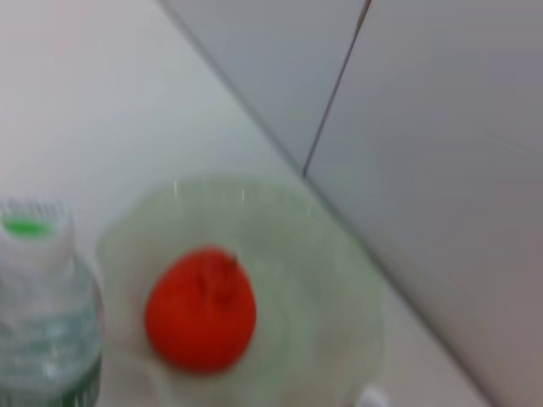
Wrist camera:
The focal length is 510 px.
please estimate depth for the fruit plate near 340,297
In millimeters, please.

425 millimeters from the camera.

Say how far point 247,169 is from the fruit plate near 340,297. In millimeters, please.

Around 177 millimeters.

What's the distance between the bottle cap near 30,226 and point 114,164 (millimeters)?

291 millimeters

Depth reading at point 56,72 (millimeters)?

557 millimeters, roughly.

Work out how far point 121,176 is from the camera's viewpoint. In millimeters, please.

482 millimeters.

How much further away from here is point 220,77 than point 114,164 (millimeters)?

by 143 millimeters

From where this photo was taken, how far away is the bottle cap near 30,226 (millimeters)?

The bottle cap near 30,226 sits about 208 millimeters away.

